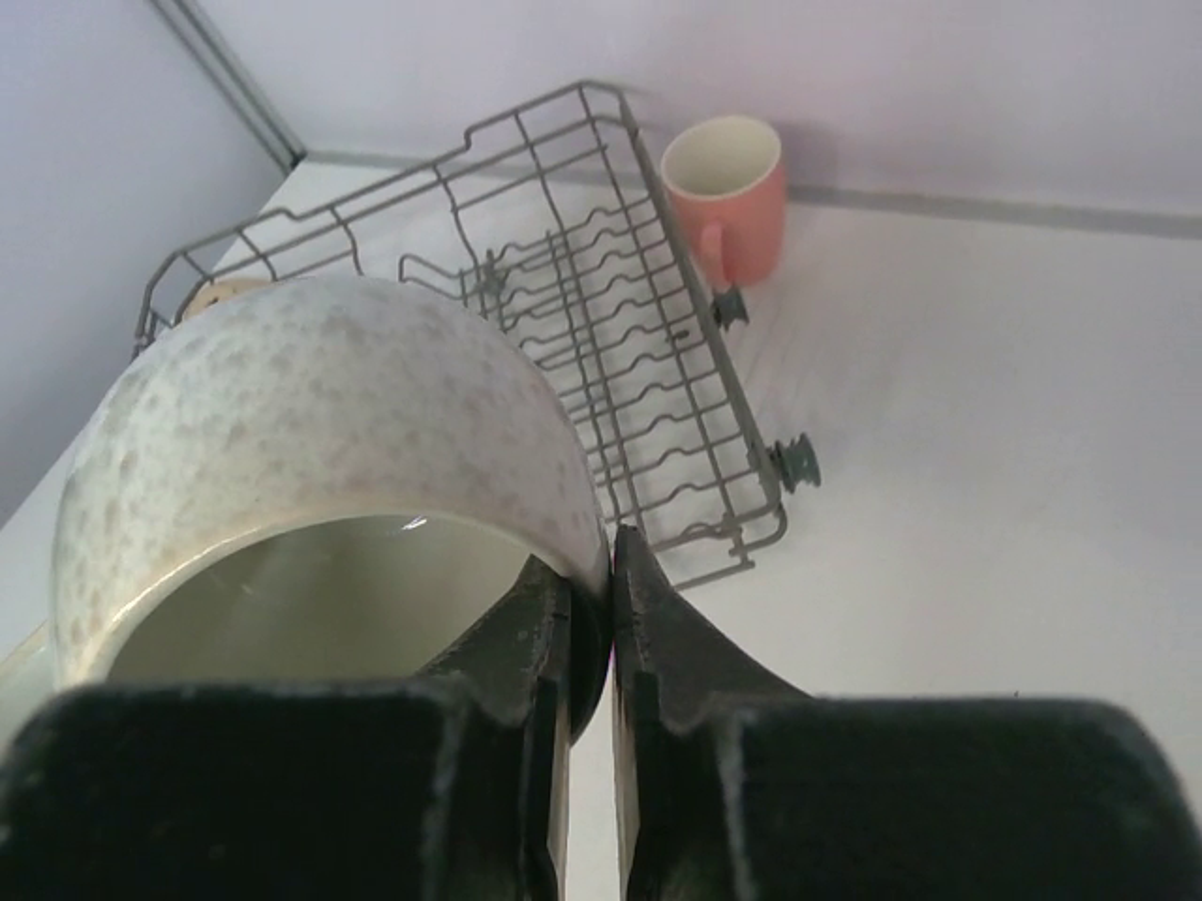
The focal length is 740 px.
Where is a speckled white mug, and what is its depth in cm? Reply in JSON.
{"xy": [331, 464], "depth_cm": 9.7}
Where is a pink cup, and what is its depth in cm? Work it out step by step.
Position in the image: (720, 169)
Endpoints: (706, 123), (767, 274)
Span in the image = sqrt((767 - 706)^2 + (274 - 123)^2) = 163 px
True span: about 11.7 cm
Depth = focal length * true span / span in the image = 740 * 11.7 / 163 = 53.1 cm
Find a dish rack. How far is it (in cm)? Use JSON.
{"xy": [560, 244], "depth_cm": 64.6}
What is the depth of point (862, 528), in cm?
44.5
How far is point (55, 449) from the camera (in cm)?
76.0
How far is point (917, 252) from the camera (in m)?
0.542
